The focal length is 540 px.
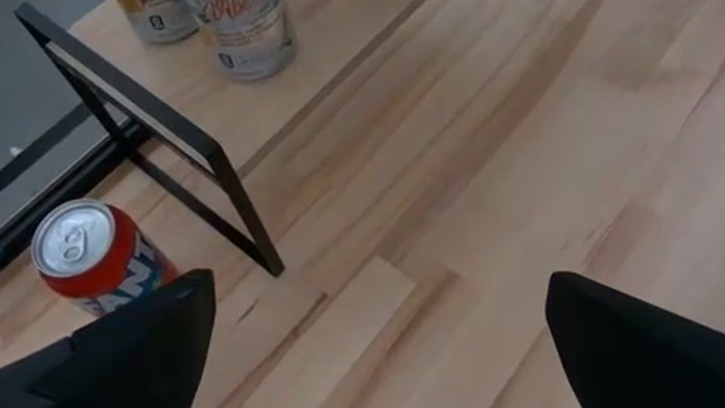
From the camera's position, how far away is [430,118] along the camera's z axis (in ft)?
1.63

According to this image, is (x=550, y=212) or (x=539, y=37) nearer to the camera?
(x=550, y=212)

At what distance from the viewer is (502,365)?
0.39 m

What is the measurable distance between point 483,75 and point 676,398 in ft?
1.55

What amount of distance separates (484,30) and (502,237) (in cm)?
23.1

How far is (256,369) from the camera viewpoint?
15.60 inches

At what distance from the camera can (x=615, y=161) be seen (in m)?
0.46

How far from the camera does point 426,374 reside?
38.7 cm

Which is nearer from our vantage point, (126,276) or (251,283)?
(126,276)

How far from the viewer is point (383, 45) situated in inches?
21.50

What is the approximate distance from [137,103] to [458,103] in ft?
0.99

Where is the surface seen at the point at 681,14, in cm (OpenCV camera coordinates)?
(31.3, -18.7, 53.8)

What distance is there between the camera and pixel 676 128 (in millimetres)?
474

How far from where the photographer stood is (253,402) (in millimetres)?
384

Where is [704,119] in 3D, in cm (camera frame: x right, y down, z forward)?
(29.6, -7.3, 47.5)

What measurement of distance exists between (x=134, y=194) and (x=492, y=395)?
0.35 metres

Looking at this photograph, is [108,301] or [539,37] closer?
[108,301]
